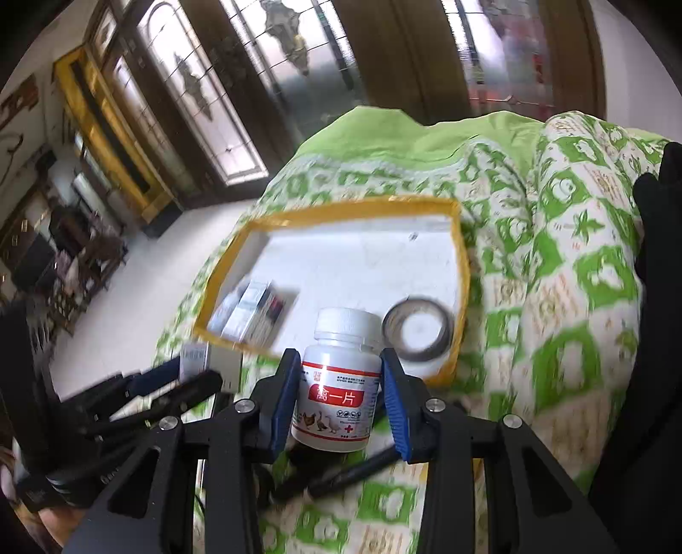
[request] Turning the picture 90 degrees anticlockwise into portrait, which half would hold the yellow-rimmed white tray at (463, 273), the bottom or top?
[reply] Top
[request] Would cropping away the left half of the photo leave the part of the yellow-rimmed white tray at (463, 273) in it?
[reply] Yes
